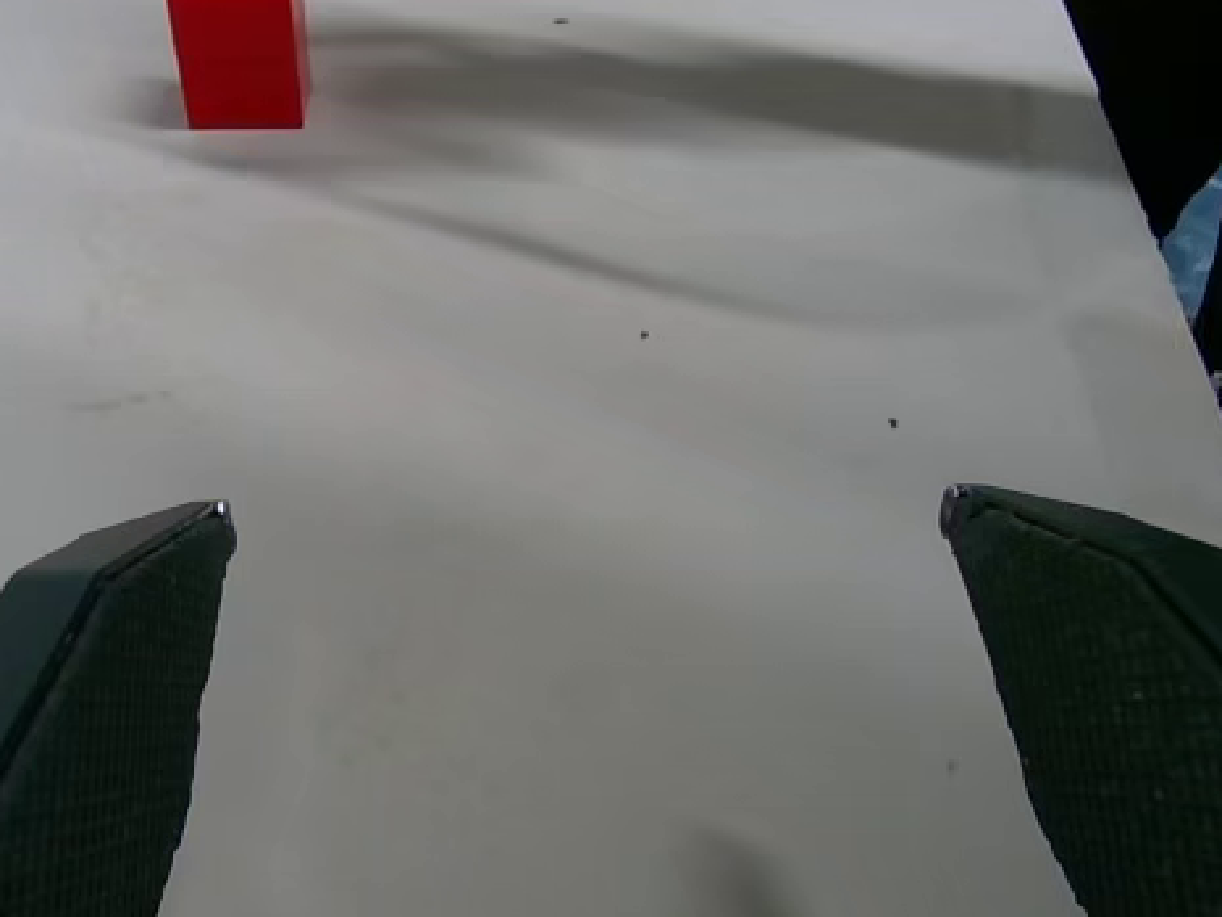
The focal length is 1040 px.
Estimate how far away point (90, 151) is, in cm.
26.2
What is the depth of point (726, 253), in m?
0.23
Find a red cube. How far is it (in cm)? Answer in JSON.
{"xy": [240, 35], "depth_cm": 25.6}
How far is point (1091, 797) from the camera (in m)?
0.08
